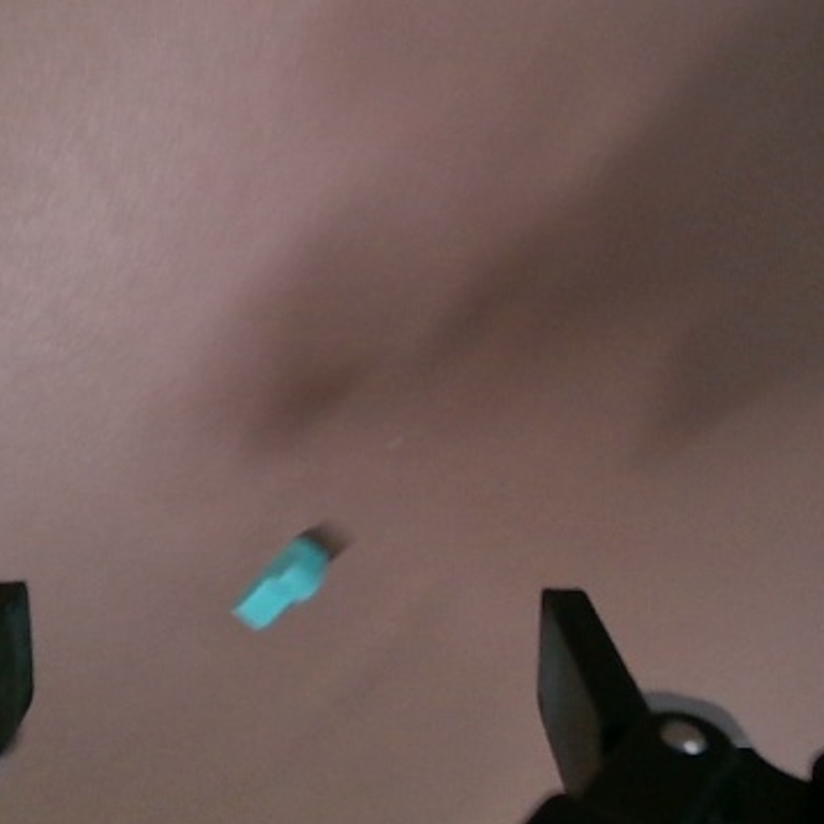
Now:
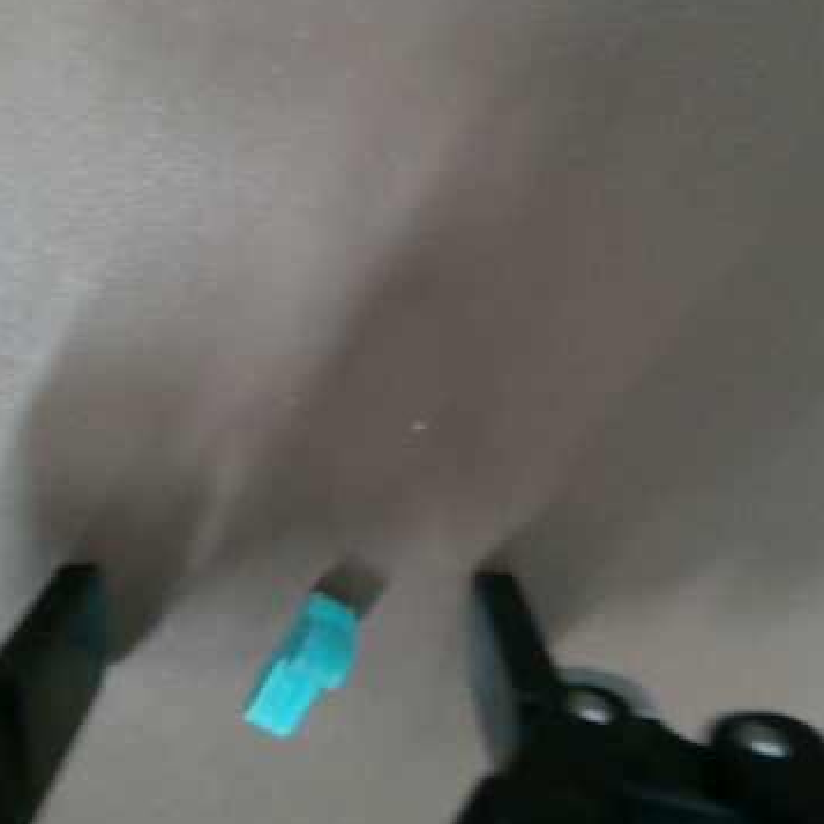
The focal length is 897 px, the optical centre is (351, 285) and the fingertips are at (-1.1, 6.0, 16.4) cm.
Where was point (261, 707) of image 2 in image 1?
[249, 605]
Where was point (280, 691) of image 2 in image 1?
[263, 599]
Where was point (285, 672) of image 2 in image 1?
[269, 587]
